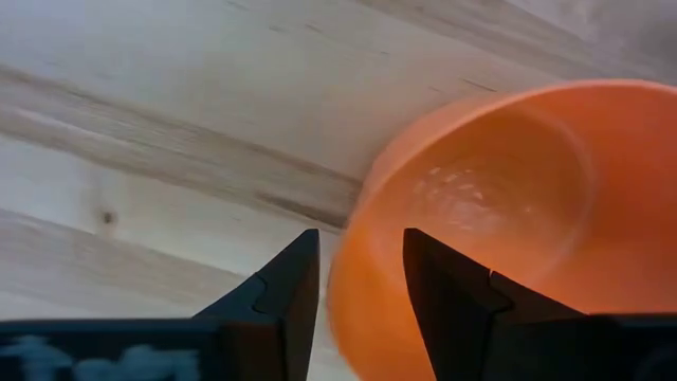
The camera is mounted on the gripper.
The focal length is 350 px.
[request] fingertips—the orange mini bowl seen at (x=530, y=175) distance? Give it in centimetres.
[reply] I estimate 7.1 cm.
